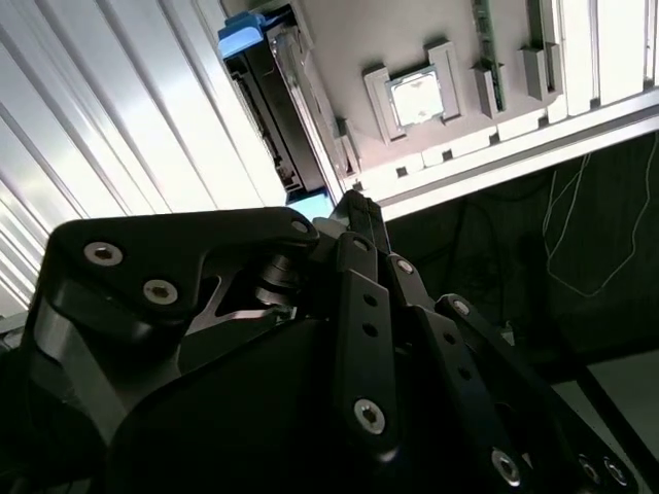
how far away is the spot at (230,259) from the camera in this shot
about 97 mm
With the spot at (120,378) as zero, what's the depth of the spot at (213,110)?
about 254 mm
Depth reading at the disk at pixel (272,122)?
about 171 mm
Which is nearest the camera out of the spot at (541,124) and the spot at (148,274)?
the spot at (148,274)
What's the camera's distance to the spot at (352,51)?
about 291 mm
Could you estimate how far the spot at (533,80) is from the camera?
about 289 mm
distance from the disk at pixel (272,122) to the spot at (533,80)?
about 218 mm
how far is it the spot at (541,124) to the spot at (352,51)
about 166 mm
